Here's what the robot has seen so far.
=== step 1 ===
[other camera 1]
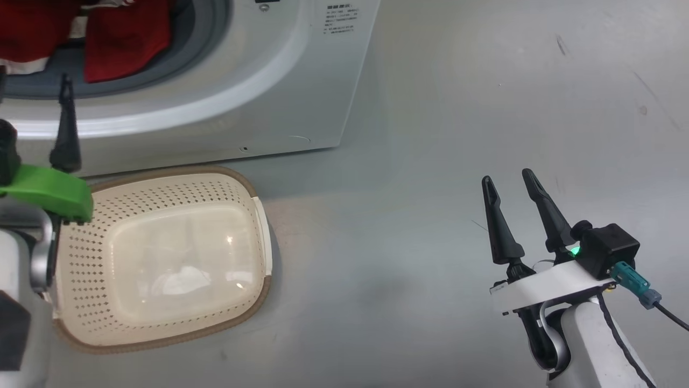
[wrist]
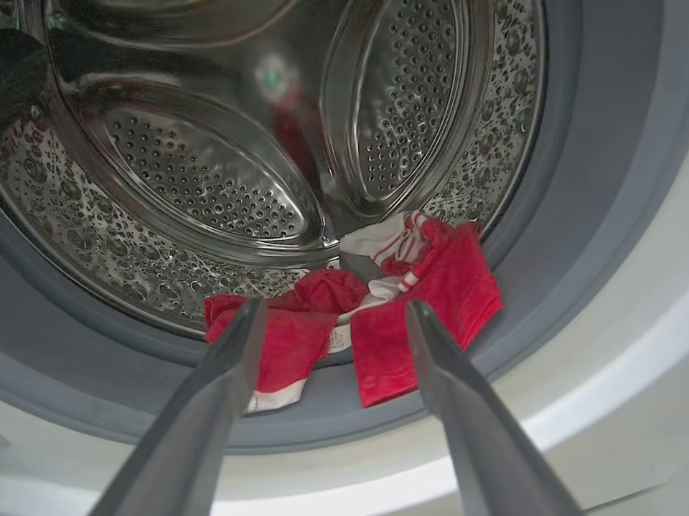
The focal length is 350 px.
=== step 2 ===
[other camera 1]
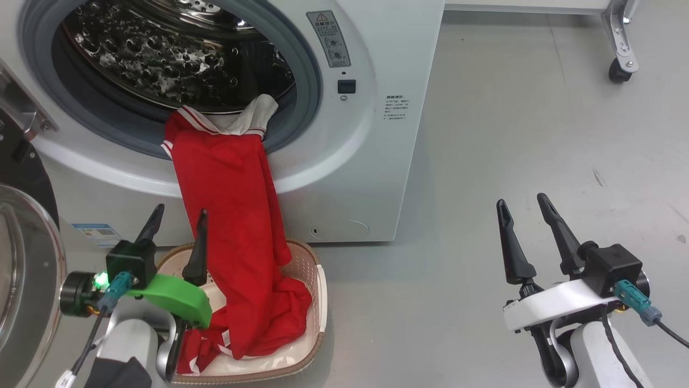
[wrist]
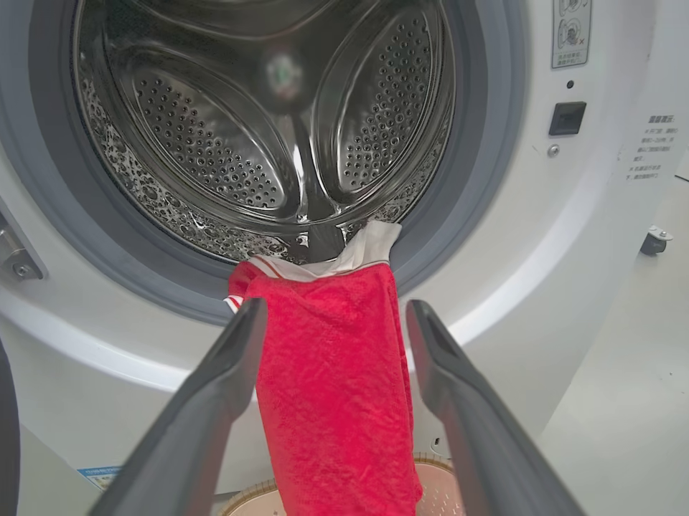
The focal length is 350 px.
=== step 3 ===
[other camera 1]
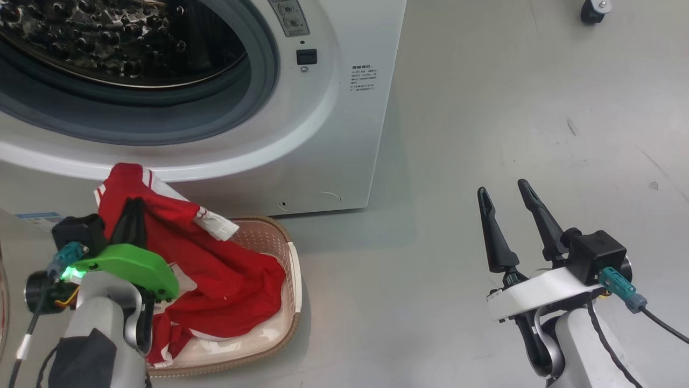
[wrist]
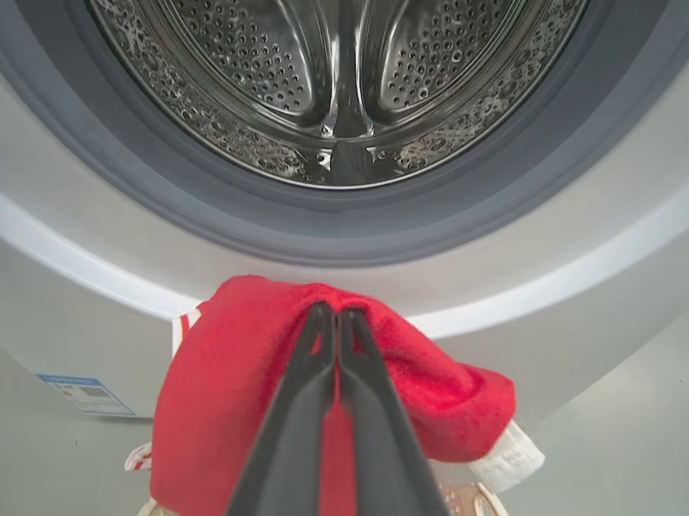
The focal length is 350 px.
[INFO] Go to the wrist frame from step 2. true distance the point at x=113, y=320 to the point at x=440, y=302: 277 millimetres
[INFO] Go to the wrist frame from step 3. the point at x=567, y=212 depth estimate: 212 millimetres
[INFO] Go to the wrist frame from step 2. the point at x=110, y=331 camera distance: 288 millimetres
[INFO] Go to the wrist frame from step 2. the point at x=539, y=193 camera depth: 255 millimetres
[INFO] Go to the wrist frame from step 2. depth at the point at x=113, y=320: 285 millimetres
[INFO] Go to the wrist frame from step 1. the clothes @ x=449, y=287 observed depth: 221 millimetres
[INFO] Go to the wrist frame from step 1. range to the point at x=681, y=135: 123 millimetres
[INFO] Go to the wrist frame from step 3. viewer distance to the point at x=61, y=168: 199 millimetres
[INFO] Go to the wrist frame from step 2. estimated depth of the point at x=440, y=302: 306 millimetres
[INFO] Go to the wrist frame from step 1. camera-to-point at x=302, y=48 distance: 398 millimetres
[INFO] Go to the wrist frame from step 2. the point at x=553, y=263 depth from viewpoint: 289 millimetres
